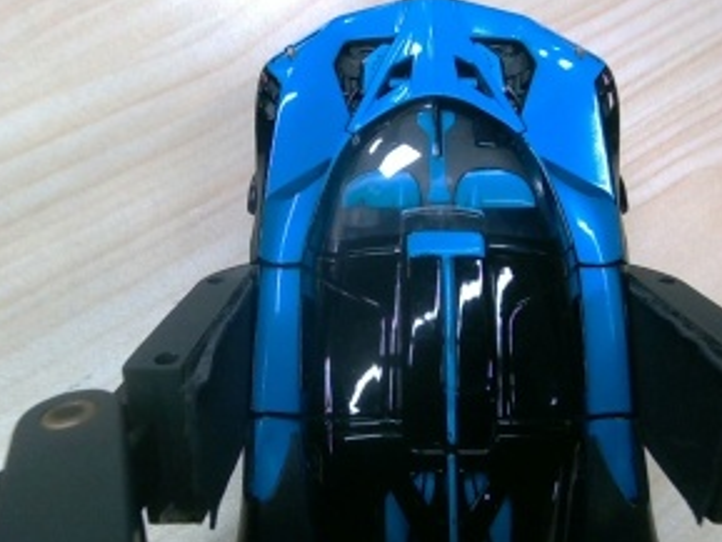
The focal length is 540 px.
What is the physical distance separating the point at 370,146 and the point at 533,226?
29 millimetres

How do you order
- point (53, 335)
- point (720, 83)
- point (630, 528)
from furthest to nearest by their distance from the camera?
point (720, 83)
point (53, 335)
point (630, 528)

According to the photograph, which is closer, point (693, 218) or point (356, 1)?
point (693, 218)

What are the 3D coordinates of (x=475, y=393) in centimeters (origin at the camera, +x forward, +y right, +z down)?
(7.7, 1.7, 1.8)

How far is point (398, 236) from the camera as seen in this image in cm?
8.3

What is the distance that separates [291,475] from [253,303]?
0.086 ft

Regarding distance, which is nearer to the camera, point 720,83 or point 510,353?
point 510,353

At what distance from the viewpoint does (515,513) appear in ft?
0.251

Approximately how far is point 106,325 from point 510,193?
0.099 meters

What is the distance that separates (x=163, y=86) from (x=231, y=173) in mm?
34

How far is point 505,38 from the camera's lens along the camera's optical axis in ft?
0.307

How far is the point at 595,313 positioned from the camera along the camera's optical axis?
3.14 inches

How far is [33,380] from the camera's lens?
0.127 meters

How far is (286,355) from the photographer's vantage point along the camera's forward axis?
8.3 centimetres

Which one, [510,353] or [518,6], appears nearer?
[510,353]

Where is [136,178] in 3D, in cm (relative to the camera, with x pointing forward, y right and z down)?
(14.3, -5.8, -2.4)

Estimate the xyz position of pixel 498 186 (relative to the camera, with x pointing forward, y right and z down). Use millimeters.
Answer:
(84, 22, -13)

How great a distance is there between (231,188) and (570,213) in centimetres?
9.0

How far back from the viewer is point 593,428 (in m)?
0.077

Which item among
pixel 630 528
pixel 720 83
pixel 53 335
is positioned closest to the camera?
pixel 630 528

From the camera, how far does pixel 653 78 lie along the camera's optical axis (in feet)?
0.500

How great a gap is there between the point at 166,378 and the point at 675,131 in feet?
0.485

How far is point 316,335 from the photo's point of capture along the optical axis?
0.275 feet
